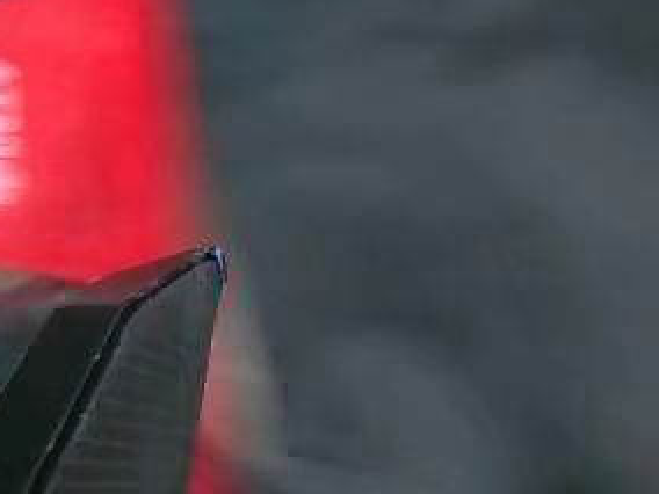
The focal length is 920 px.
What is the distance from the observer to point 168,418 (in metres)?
0.090

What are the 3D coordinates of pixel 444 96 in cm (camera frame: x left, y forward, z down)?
(-2.8, 23.1, -3.9)

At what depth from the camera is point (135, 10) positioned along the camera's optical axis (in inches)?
9.07

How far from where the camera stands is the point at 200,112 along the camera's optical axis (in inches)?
8.89

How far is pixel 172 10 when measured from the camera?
23.1 centimetres

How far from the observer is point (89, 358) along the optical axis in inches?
2.92

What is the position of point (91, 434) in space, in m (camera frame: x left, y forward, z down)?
(0.018, 0.071, 0.014)

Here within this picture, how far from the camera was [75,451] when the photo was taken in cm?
6.8

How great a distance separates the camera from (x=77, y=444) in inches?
2.70

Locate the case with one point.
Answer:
(483,175)

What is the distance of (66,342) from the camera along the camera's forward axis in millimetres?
78
